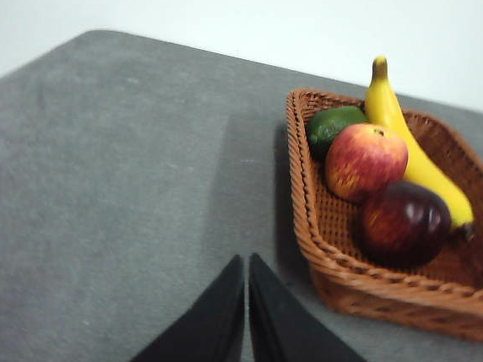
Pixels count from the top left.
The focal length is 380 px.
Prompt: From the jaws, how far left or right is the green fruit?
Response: 0.082 metres right.

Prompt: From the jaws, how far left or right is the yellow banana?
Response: 0.142 metres right.

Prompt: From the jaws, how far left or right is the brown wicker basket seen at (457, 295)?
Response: 0.116 metres right.

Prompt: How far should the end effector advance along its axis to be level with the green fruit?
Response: 0.281 metres.

